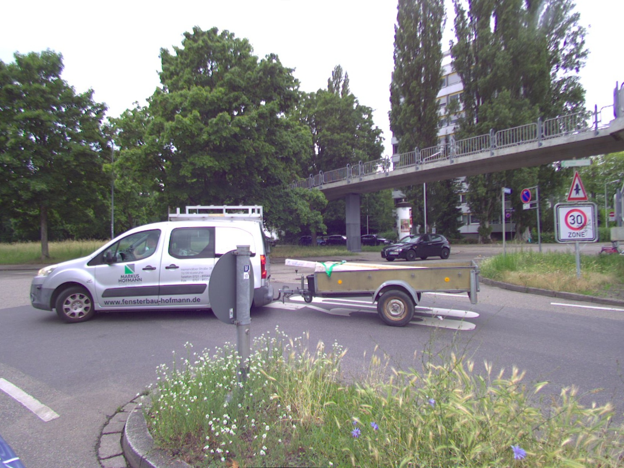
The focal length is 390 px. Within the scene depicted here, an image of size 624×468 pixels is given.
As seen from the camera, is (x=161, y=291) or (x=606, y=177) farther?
(x=606, y=177)

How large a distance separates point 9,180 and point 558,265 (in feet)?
84.4

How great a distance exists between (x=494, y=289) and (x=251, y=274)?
3.75 metres

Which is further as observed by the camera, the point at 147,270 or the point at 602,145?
the point at 602,145

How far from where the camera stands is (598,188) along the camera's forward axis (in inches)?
2887

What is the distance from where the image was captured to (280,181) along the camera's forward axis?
2573 centimetres

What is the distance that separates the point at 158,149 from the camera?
18.7 meters

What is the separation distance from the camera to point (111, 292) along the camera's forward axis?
643 cm

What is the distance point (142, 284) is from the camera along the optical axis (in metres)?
6.42

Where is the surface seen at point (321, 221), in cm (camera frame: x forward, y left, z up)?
(2640, -57, 80)

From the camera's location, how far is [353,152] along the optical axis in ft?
111

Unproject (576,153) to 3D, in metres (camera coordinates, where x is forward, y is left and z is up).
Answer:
(19.37, -12.56, 3.74)

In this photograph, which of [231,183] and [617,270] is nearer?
[617,270]

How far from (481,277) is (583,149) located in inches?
685

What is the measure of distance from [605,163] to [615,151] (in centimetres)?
6792

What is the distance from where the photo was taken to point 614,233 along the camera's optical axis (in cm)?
1107

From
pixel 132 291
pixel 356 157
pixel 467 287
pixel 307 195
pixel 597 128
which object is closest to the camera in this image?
pixel 467 287

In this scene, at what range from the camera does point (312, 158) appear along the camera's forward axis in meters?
40.2

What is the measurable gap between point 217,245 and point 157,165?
17234mm

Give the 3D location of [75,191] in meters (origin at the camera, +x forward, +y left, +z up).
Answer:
(21.88, 13.84, 2.42)

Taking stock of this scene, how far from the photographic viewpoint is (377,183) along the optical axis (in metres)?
27.4

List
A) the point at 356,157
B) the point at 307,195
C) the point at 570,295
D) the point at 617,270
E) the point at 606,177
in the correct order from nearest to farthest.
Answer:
1. the point at 570,295
2. the point at 617,270
3. the point at 307,195
4. the point at 356,157
5. the point at 606,177

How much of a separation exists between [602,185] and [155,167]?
3093 inches
